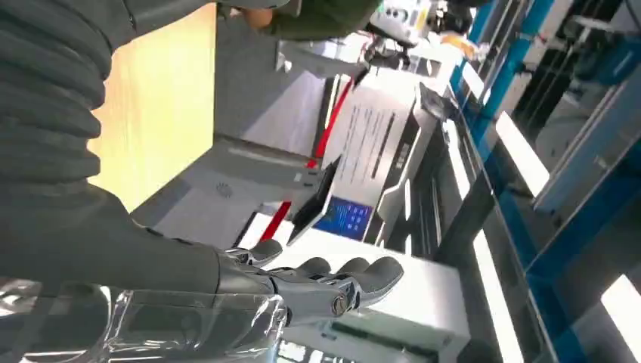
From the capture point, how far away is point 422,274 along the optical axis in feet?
12.827

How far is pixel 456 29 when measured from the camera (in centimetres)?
201.5

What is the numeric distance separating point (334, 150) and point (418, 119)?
6.785ft

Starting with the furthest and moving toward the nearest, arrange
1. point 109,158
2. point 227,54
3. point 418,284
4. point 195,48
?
point 418,284 → point 227,54 → point 195,48 → point 109,158

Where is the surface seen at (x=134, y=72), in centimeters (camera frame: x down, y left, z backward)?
(-16.7, 28.0, -48.7)

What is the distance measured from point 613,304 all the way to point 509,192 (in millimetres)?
1772

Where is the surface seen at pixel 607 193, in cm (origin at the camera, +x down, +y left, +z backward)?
(5.5, -173.0, -195.3)

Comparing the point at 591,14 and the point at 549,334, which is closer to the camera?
the point at 549,334

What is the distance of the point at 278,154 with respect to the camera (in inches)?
90.04

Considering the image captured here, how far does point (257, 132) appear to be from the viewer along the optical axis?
12.100 feet

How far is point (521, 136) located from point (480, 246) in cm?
118.6

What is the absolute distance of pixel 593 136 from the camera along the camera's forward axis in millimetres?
2158

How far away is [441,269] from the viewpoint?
13.103 feet

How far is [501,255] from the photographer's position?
3092mm

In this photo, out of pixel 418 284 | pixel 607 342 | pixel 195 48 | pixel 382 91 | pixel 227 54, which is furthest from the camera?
pixel 382 91

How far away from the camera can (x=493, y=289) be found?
2.949m

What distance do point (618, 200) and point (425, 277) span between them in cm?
224.2

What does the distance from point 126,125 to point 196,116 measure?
0.217m

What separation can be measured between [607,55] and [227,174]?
7.174 feet

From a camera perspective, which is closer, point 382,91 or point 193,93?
point 193,93

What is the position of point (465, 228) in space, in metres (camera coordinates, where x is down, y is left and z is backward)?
(0.550, -1.799, -4.066)

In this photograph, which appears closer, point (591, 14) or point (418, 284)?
point (591, 14)

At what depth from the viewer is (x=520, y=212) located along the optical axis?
10.053 ft
